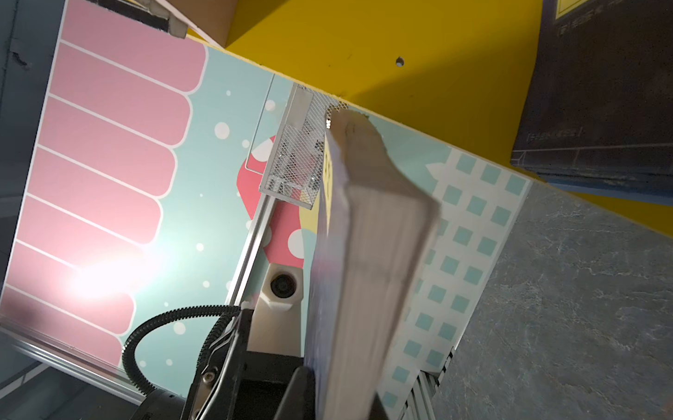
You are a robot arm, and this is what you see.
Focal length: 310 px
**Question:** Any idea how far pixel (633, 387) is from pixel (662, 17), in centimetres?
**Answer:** 26.9cm

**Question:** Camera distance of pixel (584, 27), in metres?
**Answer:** 0.171m

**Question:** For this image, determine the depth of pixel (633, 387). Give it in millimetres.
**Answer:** 256mm

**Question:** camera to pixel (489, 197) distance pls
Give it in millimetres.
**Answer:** 597mm

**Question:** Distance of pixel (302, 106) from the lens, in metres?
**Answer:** 0.438m

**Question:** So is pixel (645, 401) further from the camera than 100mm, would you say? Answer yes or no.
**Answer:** yes

